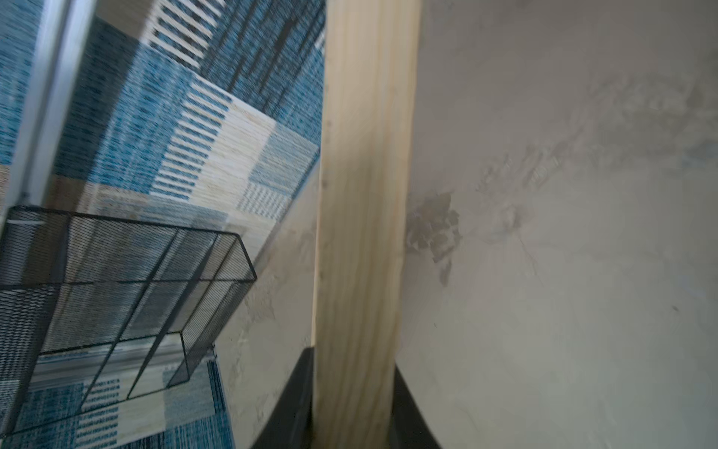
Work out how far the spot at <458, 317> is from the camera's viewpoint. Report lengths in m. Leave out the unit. 0.305
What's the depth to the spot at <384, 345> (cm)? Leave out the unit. 6.1
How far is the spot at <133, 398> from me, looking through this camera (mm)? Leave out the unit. 561
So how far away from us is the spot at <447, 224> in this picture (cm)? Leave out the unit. 33.2
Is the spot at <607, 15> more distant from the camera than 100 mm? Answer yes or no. yes
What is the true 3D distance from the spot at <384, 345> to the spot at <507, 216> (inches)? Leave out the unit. 11.4
